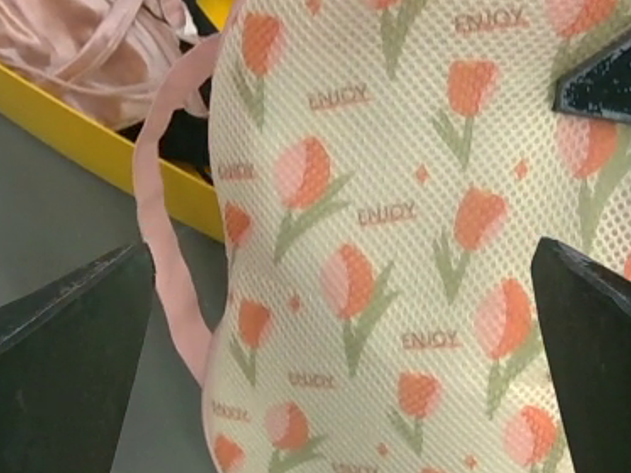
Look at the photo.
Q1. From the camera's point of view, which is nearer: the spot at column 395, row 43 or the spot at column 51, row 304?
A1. the spot at column 51, row 304

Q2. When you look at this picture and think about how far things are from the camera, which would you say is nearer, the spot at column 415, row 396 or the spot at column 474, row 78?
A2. the spot at column 474, row 78

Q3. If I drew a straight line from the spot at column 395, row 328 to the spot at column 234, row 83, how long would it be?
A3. 11.4 cm

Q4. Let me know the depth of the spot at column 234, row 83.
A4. 24.7 cm

